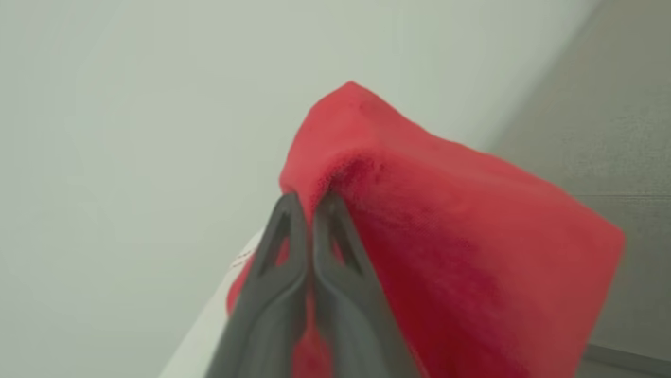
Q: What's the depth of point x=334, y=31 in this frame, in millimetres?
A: Its depth is about 550 millimetres.
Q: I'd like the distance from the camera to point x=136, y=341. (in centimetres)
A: Roughly 42.6 centimetres from the viewpoint.
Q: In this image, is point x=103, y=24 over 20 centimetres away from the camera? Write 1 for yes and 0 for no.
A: 1
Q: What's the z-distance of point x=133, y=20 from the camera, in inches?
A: Approximately 15.7 inches.
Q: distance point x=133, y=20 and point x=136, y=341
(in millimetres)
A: Just about 295 millimetres.
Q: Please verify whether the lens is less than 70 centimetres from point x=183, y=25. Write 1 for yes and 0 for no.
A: 1
